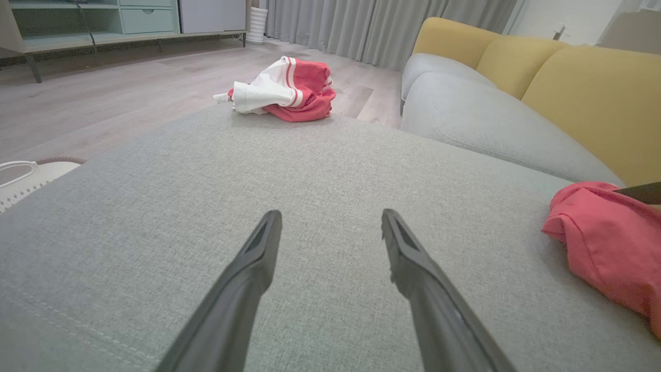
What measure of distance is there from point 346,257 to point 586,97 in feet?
4.16

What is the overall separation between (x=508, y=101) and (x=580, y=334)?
116.7 centimetres

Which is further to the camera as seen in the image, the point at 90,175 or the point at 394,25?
the point at 394,25

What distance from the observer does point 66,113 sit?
0.98 m

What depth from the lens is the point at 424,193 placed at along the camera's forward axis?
0.29 m

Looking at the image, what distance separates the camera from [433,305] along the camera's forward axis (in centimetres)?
6.5

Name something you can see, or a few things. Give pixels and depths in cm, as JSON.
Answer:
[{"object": "garment", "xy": [609, 237], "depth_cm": 21.3}]

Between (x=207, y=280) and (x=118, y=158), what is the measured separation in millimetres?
202

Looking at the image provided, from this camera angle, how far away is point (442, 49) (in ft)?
7.87

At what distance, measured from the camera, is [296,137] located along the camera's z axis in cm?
35.5

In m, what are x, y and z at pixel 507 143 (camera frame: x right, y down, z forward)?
(0.444, -0.135, 0.627)

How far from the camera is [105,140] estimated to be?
89.7 cm

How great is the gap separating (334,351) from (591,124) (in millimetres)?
1201

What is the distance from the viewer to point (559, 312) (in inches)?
7.93

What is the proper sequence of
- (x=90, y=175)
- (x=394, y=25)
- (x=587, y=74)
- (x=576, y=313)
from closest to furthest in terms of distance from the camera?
(x=576, y=313) → (x=90, y=175) → (x=587, y=74) → (x=394, y=25)

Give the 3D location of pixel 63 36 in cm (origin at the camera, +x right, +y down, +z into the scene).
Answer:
(-141.0, -84.5, 122.4)

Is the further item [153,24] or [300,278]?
[153,24]

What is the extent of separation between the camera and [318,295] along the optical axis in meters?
0.19
